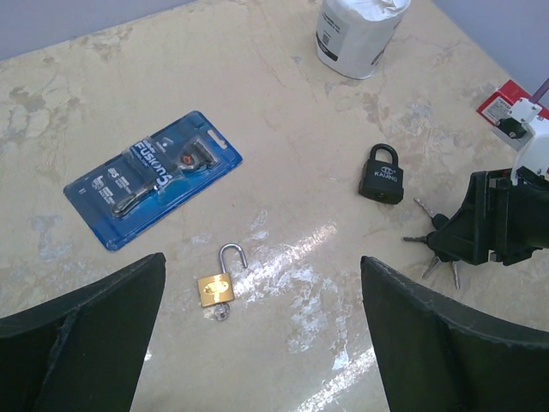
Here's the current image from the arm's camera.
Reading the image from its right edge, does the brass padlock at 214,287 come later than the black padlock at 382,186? Yes.
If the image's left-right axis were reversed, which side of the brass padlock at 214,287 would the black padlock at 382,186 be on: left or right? Left.
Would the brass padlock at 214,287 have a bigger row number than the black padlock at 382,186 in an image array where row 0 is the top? Yes.
